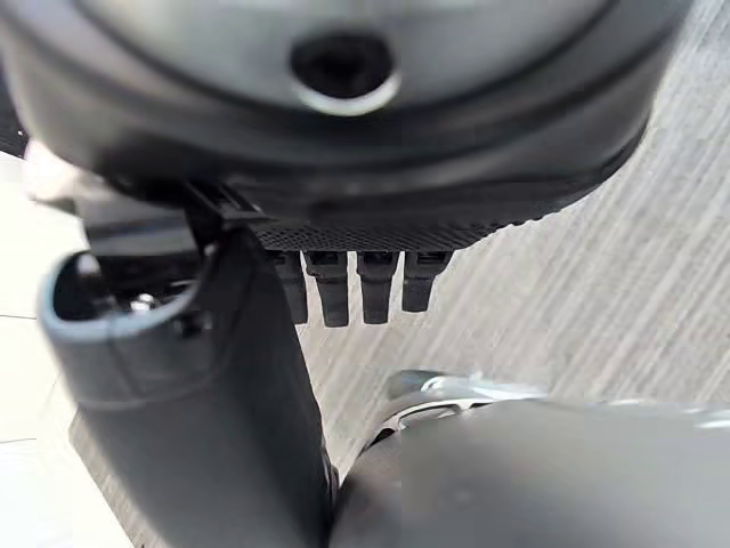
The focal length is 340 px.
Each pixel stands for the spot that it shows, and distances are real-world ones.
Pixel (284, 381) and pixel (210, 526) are 3.1cm apart.
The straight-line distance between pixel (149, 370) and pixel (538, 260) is 67.6cm.
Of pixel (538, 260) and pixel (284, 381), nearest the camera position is pixel (284, 381).
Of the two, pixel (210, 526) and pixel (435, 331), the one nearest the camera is pixel (210, 526).
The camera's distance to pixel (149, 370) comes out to 5.1cm.
